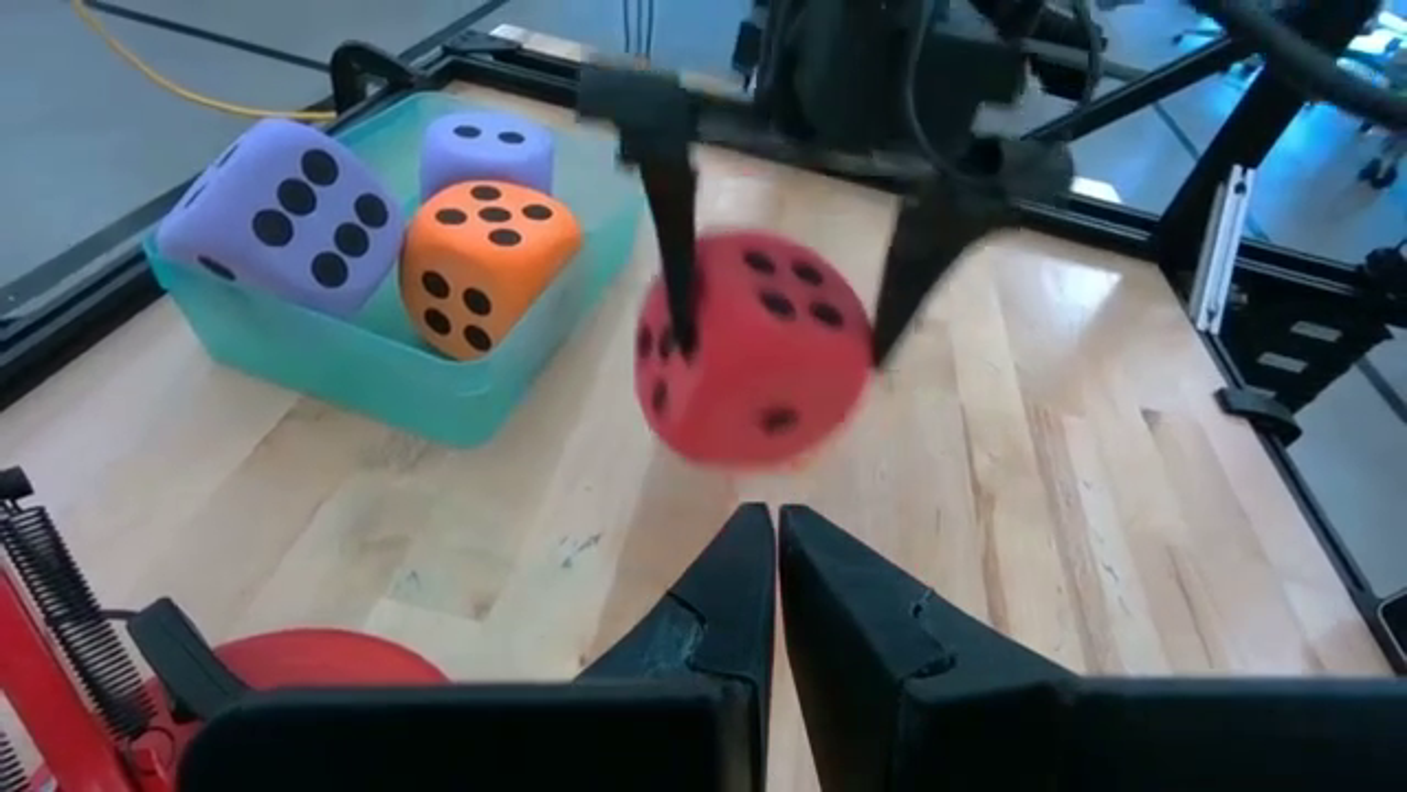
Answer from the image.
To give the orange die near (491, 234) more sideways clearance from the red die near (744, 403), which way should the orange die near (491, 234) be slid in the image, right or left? left
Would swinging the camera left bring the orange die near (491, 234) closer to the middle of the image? yes
